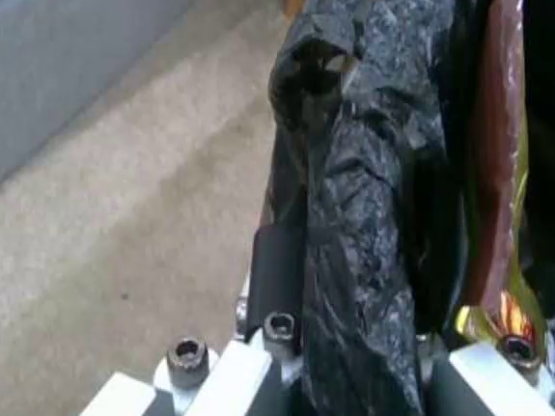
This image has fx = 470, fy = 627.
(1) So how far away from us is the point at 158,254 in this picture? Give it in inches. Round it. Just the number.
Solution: 23
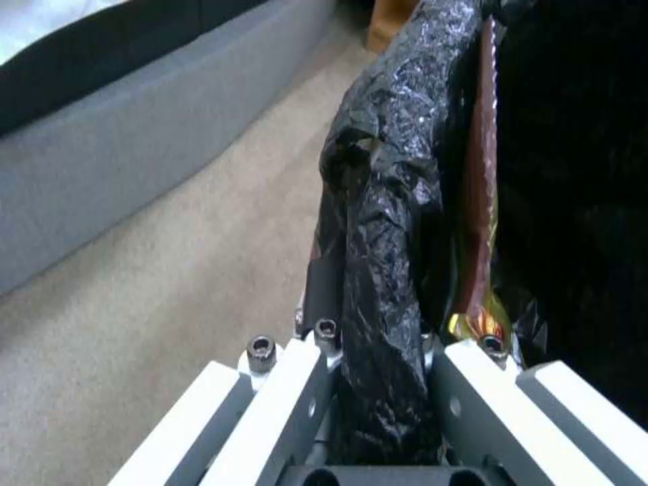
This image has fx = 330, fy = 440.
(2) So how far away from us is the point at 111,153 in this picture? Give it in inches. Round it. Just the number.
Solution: 20
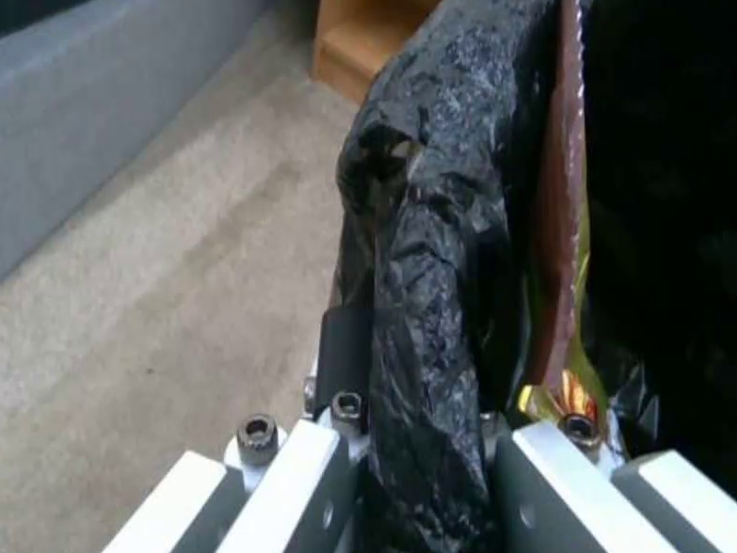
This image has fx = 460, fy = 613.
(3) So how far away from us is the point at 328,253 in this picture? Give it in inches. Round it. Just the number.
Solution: 27
